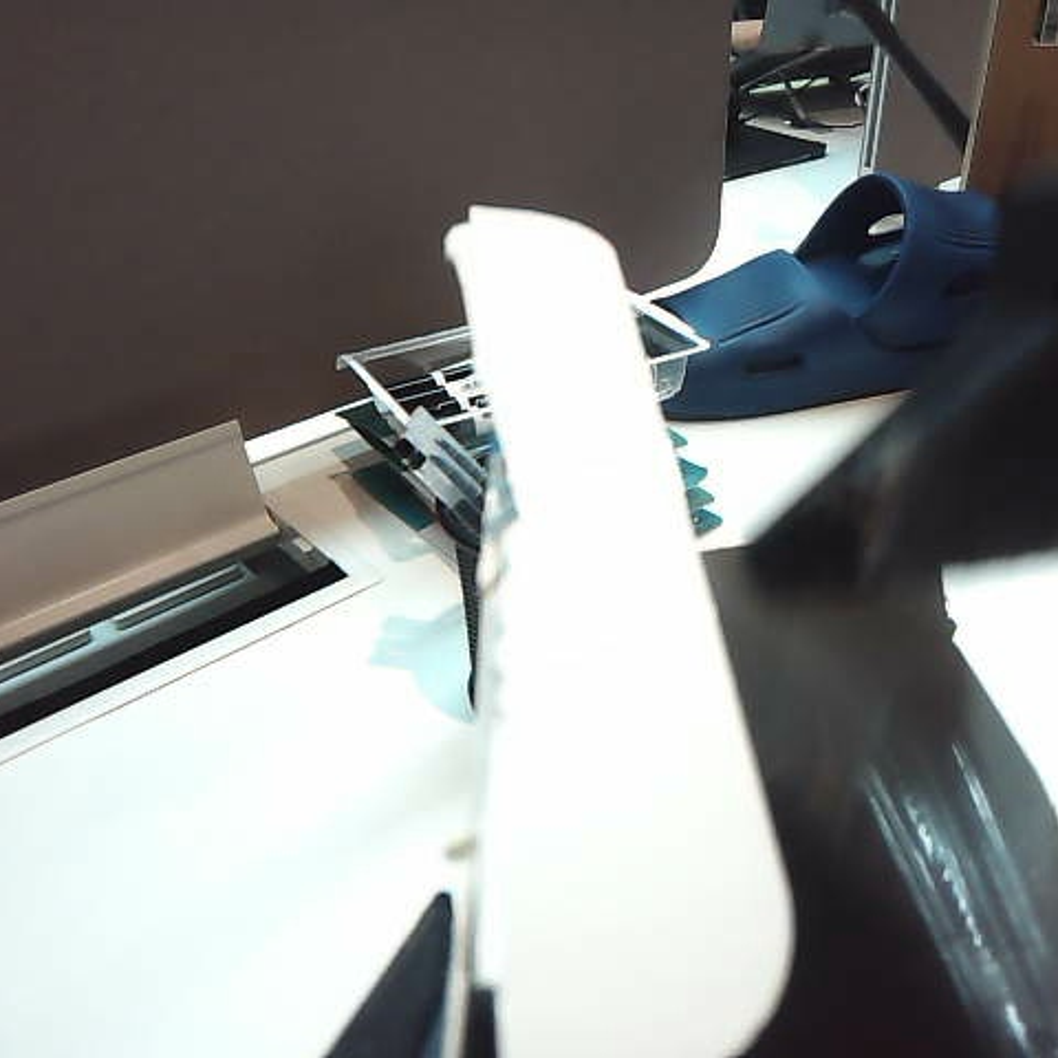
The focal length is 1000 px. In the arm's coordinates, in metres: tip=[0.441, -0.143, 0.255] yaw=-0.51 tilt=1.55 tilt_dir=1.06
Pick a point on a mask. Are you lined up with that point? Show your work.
Mask: pixel (955, 858)
Spot straight below the gripper: below the picture
Error right in the picture ≈ 0.067 m
Error up in the picture ≈ 0.057 m
Picture right, in the arm's axes = (cos(yaw), sin(yaw)) = (cos(-0.51), sin(-0.51)) = (0.873, -0.488)
Picture up, in the arm's axes = (-sin(yaw), cos(yaw)) = (0.488, 0.873)
Move = error right · picture right + error up · picture up = 0.067 · (0.873, -0.488) + 0.057 · (0.488, 0.873) = (0.086, 0.017) m
Goal = tip + move = (0.441, -0.143) + (0.086, 0.017) = (0.527, -0.126) m
Distance to move = √(0.086² + 0.017²) = 0.088 m
Lined up (within 0.02 m)? 0.088 ≥ 0.02, so no
